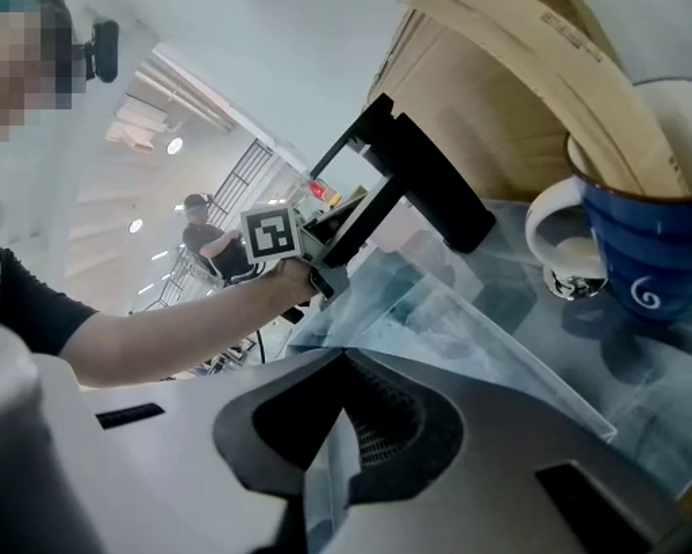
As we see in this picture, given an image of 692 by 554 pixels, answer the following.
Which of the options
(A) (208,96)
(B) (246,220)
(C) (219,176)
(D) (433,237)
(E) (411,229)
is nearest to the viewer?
(B) (246,220)

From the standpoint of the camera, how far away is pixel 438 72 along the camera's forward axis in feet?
0.389

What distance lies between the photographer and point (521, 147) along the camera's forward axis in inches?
4.83

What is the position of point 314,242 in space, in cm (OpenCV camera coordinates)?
(-3.9, -4.2, 24.7)

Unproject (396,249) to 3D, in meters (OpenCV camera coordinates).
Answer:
(0.083, -0.044, 0.324)

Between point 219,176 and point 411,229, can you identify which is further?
point 219,176

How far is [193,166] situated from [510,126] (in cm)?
698.6

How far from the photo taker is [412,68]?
0.134 m

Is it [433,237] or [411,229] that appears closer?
[433,237]

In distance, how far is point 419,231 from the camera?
0.966ft

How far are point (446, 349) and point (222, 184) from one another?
276.27 inches

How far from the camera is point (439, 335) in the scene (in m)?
0.326

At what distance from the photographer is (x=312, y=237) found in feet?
0.804

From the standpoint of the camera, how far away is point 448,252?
0.225 metres

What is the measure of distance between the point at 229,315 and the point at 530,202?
38.7cm

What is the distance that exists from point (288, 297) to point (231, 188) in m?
6.826

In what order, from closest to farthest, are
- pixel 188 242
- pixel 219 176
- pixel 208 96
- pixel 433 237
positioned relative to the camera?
pixel 433 237, pixel 188 242, pixel 208 96, pixel 219 176

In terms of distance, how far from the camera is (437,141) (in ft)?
0.710

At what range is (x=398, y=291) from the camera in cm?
46.3

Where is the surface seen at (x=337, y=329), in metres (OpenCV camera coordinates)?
(-0.021, 0.125, 0.485)

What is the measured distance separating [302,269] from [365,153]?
0.162 meters

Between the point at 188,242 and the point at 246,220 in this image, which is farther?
the point at 188,242

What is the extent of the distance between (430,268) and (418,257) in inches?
1.52
